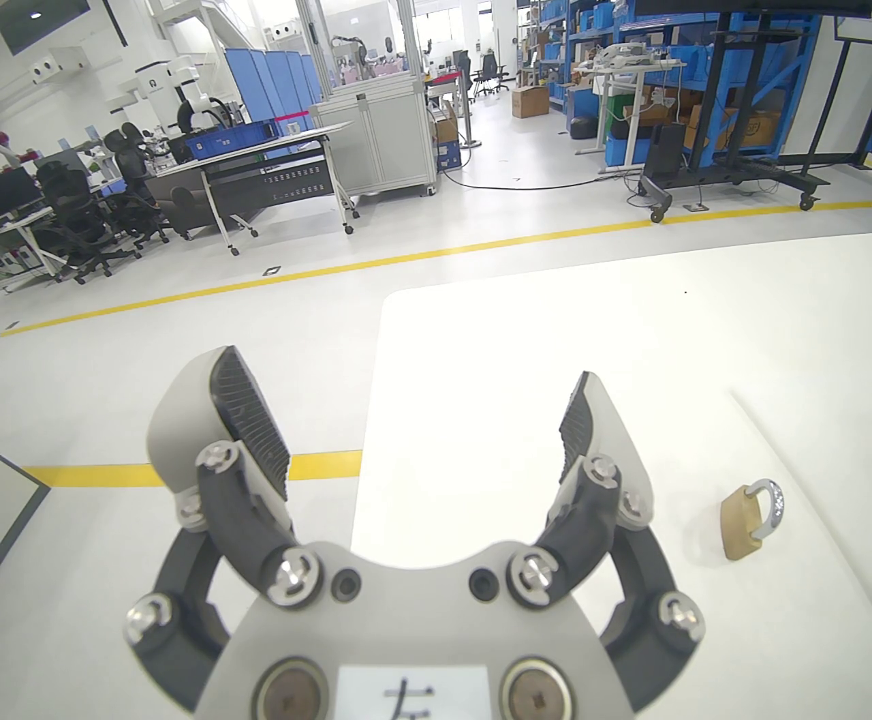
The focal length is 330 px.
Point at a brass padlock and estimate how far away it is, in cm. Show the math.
Pixel: (743, 531)
Edge pixels: (741, 487), (761, 545)
Span in pixels = sqrt((761 - 741)**2 + (545 - 487)**2) = 61 px
Physical span ~ 3.8 cm
Depth = focal length * physical span / span in pixels = 330 * 3.8 / 61 = 20.6 cm
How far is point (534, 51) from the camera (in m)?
5.035
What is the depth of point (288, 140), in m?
2.361
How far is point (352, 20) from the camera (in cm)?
369.5
